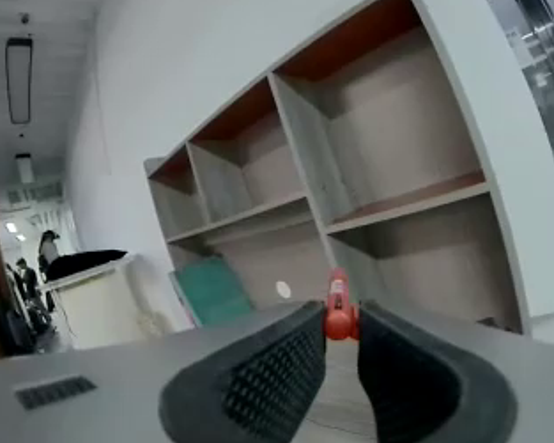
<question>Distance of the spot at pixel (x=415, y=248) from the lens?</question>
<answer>About 44.8 centimeters from the camera.</answer>
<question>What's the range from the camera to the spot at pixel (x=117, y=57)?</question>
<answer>About 128.8 centimeters from the camera.</answer>
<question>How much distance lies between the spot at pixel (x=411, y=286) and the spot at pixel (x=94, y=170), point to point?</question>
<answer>About 233.0 centimeters.</answer>
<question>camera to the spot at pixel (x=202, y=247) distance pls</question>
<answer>93.6 centimeters from the camera.</answer>
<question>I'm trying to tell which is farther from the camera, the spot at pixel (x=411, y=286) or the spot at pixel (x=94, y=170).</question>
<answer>The spot at pixel (x=94, y=170) is the farther one.</answer>
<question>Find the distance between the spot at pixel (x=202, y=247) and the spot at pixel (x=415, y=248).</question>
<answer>69.9 centimeters or so.</answer>
